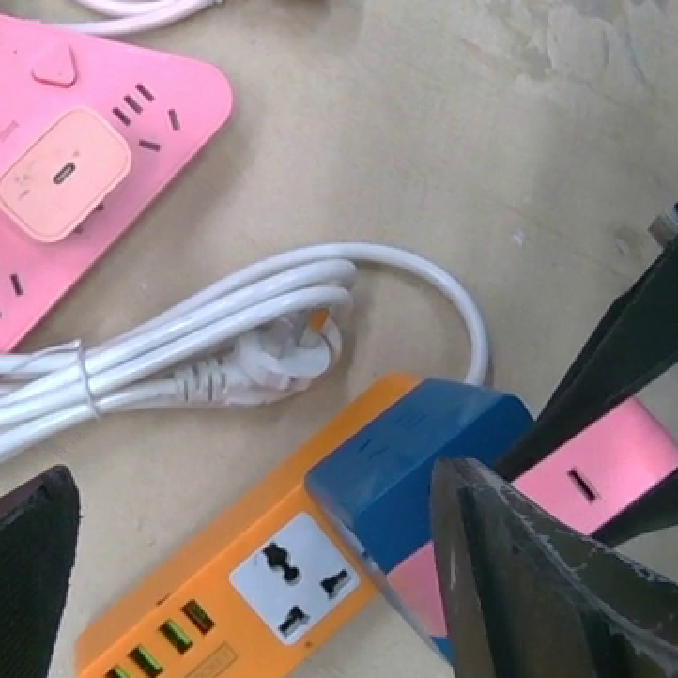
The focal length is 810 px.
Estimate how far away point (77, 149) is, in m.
0.250
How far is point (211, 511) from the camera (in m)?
0.306
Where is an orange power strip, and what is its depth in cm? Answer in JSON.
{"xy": [260, 588], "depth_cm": 26.5}
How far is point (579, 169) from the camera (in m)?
0.341
